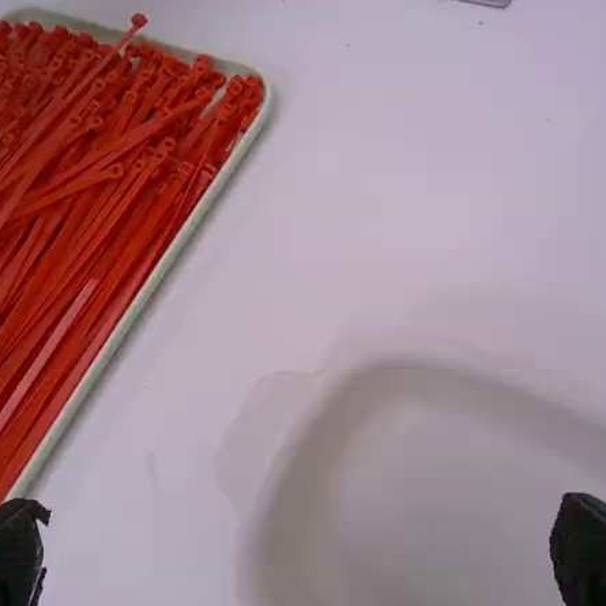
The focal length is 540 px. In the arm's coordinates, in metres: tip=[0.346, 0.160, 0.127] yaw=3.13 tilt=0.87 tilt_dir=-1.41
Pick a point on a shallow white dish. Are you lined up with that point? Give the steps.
Shallow white dish: pixel (267, 420)
Going straight down, the gripper lands at: (375, 543)
Error right in the picture ≈ -0.041 m
Error up in the picture ≈ 0.051 m
Picture right, in the arm's axes = (cos(yaw), sin(yaw)) = (cos(3.13), sin(3.13)) = (-1.000, 0.012)
Picture up, in the arm's axes = (-sin(yaw), cos(yaw)) = (-0.012, -1.000)
Move = error right · picture right + error up · picture up = -0.041 · (-1.000, 0.012) + 0.051 · (-0.012, -1.000) = (0.040, -0.051) m
Target = tip + move = (0.346, 0.160) + (0.040, -0.051) = (0.386, 0.109) m
Distance to move = √(0.040² + (-0.051)²) = 0.065 m
Lined up (within 0.02 m)? 0.065 ≥ 0.02, so no
